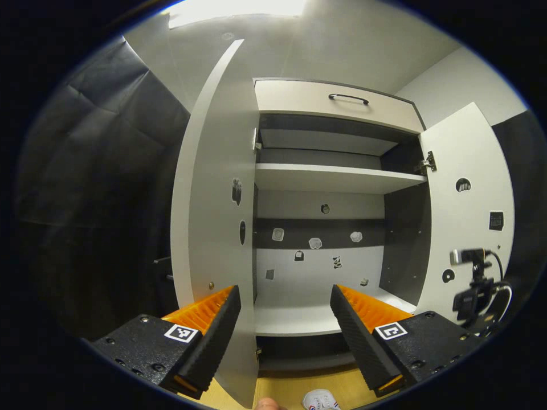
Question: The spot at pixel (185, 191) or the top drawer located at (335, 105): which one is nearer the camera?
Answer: spot at pixel (185, 191)

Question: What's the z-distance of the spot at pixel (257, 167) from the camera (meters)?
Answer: 0.414

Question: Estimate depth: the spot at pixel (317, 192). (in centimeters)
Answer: 63.2

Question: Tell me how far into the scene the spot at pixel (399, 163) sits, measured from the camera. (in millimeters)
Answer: 523

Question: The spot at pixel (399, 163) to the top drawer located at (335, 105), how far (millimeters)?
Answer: 335

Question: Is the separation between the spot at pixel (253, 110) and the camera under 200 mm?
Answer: No.

